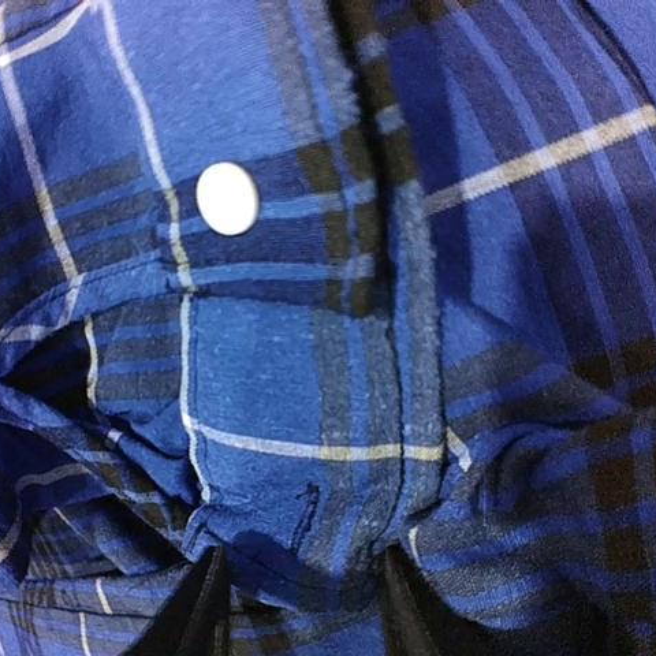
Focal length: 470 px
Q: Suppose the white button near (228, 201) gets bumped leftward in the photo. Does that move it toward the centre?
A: no
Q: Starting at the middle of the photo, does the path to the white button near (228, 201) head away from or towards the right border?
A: away from
